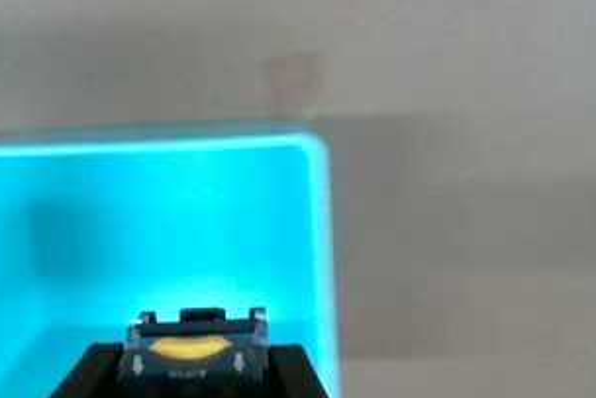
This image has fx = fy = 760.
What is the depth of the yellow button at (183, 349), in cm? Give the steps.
Actual size: about 1.4 cm
Edge pixels: (154, 351), (228, 347)
Size in pixels = sqrt((228 - 154)^2 + (351 - 347)^2) = 74 px
Distance = focal length * actual size / size in pixels = 760 * 1.4 / 74 = 14.4 cm
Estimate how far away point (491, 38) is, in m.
0.318
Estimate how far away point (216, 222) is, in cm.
34.3
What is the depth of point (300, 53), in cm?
32.7
